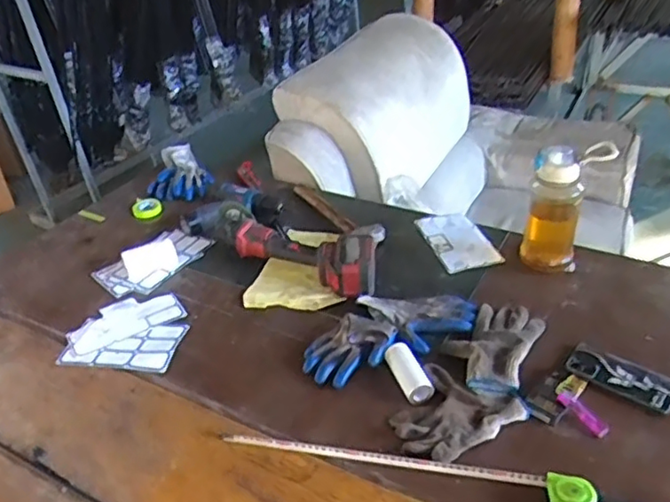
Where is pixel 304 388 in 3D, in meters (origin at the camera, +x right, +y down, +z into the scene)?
(-0.048, 0.217, 0.984)

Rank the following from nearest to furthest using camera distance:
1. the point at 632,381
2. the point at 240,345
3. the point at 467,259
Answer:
the point at 632,381 < the point at 240,345 < the point at 467,259

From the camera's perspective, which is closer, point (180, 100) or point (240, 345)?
point (240, 345)

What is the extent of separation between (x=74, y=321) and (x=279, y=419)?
0.495 metres

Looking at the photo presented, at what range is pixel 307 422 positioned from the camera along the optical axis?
0.924 m

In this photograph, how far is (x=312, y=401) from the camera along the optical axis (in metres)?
0.962

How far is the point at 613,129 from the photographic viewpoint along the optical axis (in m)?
2.162

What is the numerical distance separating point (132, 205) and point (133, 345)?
536mm

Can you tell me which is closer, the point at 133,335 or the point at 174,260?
the point at 133,335

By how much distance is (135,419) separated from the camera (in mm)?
963

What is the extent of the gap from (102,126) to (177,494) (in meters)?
1.830

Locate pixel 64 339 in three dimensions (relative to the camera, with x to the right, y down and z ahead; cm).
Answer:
(-49.2, 16.1, 112.5)

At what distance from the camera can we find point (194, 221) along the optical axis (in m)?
1.376

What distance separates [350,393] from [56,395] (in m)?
0.485

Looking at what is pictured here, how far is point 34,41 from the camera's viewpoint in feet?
6.894

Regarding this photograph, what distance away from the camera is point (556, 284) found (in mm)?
1135

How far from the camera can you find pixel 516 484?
2.664ft

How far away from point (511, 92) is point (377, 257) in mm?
1463

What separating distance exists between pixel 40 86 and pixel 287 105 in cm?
118.5

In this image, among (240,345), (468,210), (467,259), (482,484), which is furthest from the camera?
(468,210)

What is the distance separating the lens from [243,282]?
1.242 metres

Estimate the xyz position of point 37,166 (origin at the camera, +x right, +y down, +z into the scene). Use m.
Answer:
(-1.266, -0.361, 2.635)

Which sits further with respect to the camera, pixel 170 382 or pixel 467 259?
pixel 467 259
